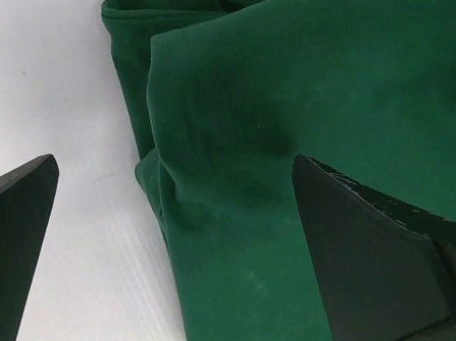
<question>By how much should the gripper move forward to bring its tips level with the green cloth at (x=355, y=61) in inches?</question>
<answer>1.2</answer>
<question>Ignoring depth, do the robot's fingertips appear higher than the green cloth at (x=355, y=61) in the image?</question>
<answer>no</answer>
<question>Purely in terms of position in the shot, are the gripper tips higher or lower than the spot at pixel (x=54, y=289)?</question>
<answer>higher</answer>
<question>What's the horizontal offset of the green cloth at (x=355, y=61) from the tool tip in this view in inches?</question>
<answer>2.8 to the right</answer>
